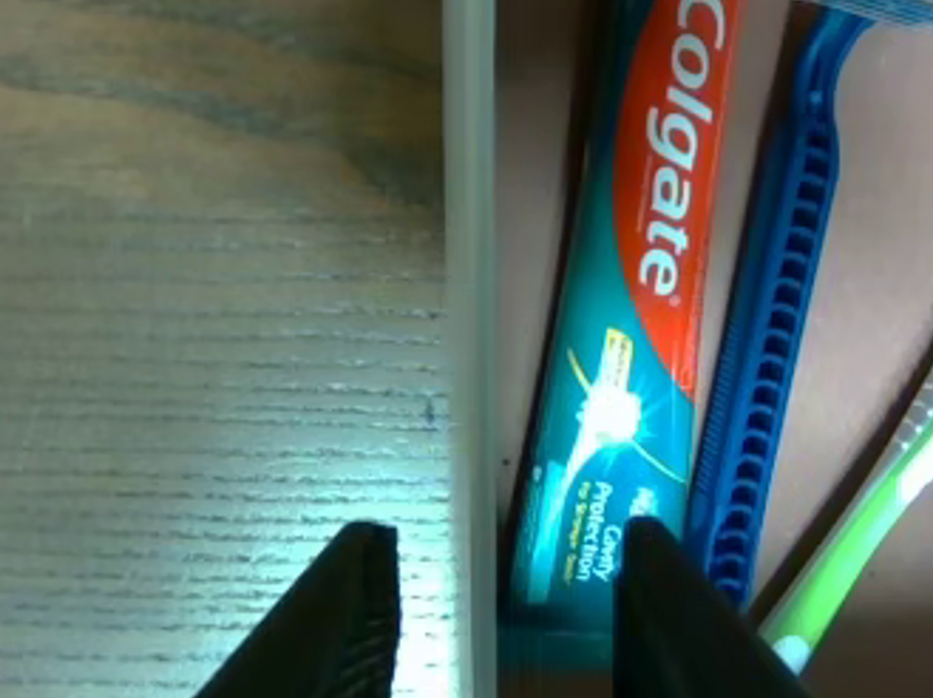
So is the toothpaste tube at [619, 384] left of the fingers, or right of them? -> right
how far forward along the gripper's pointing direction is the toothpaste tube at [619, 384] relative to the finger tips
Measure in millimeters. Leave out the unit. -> 50
